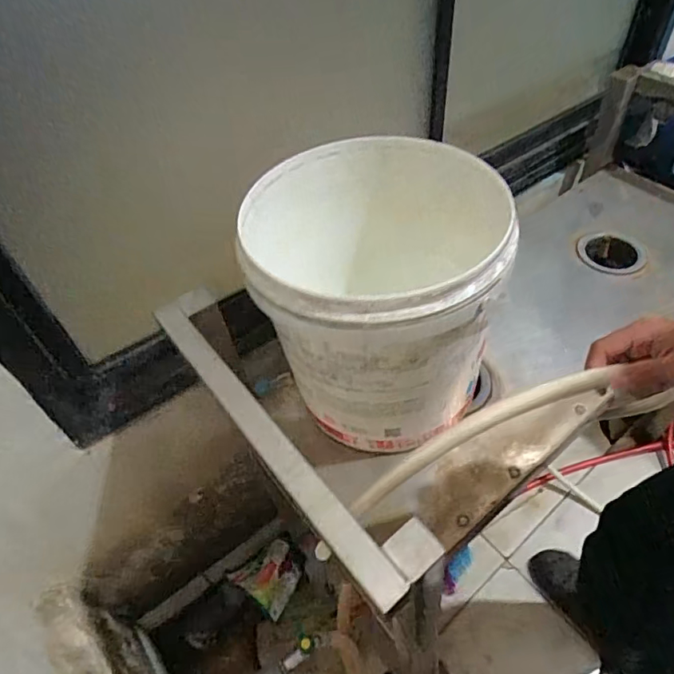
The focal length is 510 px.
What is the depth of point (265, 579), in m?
1.22
